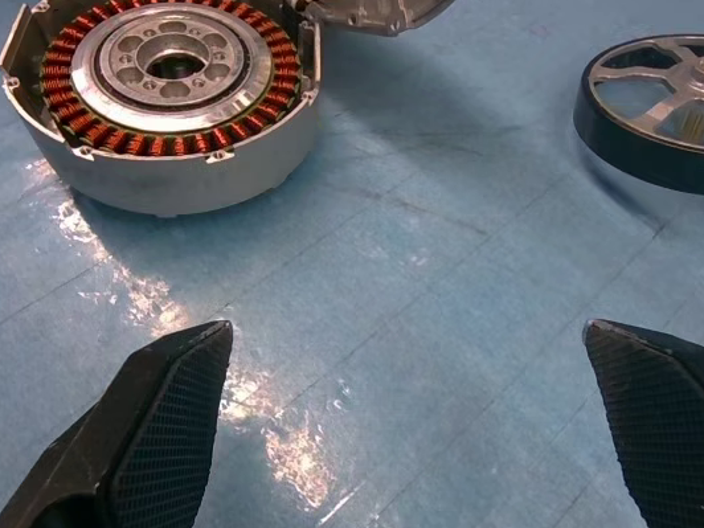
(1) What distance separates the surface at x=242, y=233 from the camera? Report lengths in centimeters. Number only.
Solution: 17.0
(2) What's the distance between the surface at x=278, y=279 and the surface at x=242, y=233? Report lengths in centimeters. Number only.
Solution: 2.1
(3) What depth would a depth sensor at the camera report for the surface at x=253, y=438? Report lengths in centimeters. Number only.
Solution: 13.7
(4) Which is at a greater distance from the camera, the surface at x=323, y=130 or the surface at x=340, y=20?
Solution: surface at x=323, y=130
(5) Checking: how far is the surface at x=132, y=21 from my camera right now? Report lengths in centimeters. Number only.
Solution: 17.1
